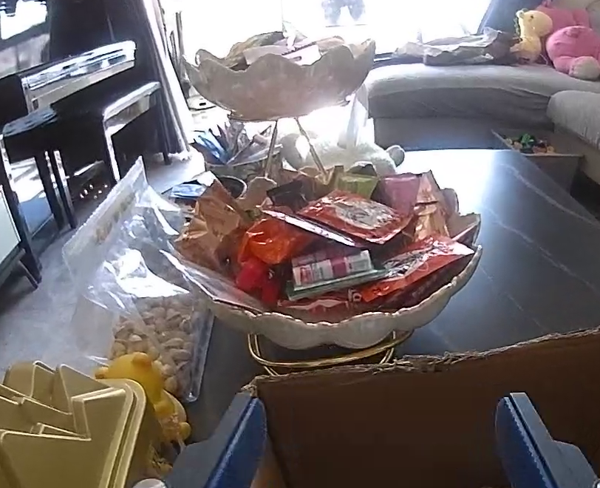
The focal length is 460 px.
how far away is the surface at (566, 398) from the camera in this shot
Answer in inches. 8.5 in.
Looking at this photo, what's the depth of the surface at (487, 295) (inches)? 18.8 in.
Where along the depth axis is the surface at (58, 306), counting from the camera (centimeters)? 134.9 cm.
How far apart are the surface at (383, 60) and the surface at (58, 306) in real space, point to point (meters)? 1.692 m.
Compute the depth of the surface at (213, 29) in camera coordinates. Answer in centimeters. 371.8 cm.
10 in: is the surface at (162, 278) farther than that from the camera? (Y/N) Y.
